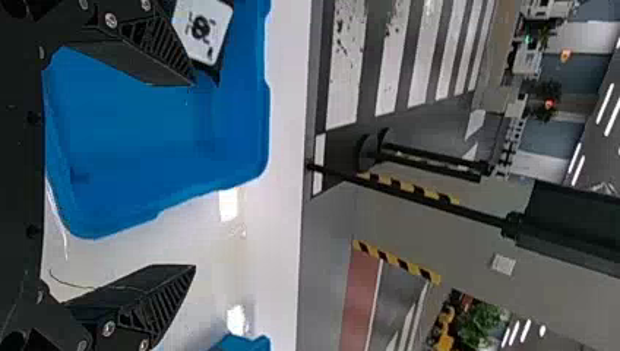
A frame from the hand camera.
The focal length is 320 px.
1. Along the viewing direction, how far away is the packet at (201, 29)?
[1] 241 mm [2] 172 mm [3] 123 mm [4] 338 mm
[4] 338 mm
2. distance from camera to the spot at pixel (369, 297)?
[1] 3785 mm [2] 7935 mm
[1] 3785 mm
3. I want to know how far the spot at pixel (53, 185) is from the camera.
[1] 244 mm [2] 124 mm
[1] 244 mm
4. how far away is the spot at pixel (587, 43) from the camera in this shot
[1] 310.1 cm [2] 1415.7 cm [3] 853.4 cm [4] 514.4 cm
[3] 853.4 cm
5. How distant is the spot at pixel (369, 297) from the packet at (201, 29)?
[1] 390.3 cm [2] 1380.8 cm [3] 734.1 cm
[1] 390.3 cm
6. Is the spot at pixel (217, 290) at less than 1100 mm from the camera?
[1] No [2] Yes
[2] Yes
